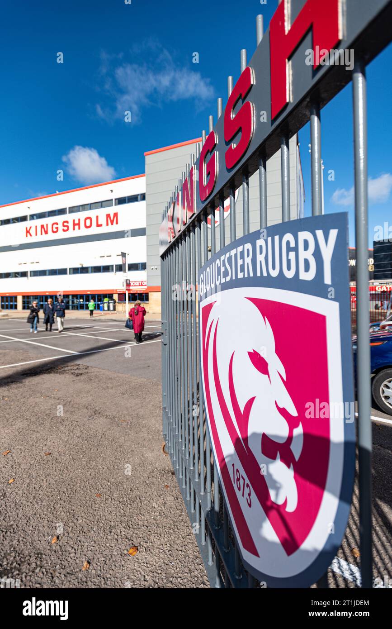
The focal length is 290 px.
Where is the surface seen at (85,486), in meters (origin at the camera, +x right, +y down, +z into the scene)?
(-1.15, 1.79, 3.03)

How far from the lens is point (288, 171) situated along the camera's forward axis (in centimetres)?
115

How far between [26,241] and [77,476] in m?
42.0

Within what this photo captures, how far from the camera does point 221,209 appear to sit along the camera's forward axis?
1.86 m

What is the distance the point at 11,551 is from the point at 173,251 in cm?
304

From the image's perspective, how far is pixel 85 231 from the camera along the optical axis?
3372 centimetres

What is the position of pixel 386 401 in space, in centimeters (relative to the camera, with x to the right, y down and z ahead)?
(307, 140, 470)

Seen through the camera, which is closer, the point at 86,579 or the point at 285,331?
the point at 285,331

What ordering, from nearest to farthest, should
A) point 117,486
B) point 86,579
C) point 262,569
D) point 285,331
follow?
point 285,331
point 262,569
point 86,579
point 117,486

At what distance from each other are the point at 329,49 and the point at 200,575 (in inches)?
113

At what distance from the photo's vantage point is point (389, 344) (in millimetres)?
4734

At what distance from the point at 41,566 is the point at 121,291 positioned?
3037 centimetres

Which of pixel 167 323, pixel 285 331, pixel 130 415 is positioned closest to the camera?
pixel 285 331

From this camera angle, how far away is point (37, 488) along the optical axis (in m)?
3.00

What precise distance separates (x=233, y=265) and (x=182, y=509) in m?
2.39

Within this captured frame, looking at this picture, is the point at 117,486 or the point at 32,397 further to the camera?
the point at 32,397

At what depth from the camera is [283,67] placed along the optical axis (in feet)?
3.46

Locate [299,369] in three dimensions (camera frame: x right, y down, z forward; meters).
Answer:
(0.36, 0.19, 1.00)

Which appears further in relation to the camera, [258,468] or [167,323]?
[167,323]

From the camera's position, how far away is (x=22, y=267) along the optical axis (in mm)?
38062

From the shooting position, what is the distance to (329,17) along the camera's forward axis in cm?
82

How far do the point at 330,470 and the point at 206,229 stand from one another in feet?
5.73

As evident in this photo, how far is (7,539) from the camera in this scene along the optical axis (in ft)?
7.72
